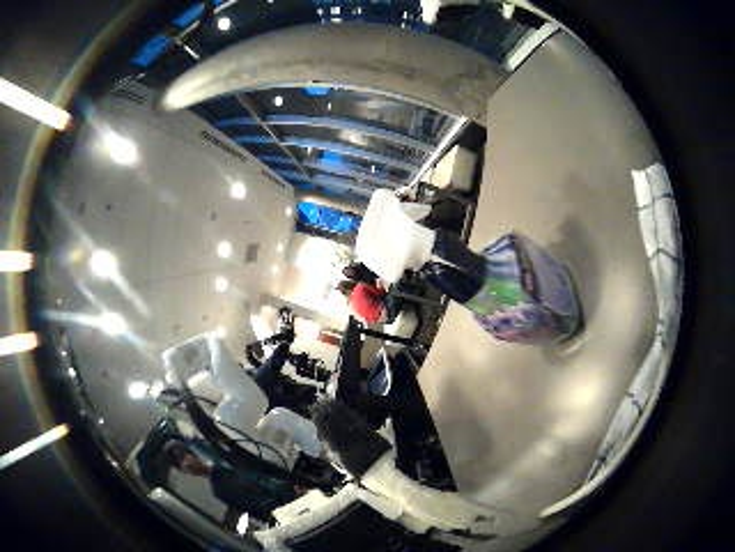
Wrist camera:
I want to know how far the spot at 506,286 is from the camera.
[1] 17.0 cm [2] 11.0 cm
[2]
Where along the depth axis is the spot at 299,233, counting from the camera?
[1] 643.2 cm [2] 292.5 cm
[1]
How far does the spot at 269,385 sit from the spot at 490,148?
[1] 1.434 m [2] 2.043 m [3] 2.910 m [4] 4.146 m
[1]
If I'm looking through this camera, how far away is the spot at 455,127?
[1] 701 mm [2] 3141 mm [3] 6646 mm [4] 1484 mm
[4]
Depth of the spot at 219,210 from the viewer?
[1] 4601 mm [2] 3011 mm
[2]
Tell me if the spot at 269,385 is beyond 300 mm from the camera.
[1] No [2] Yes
[2]
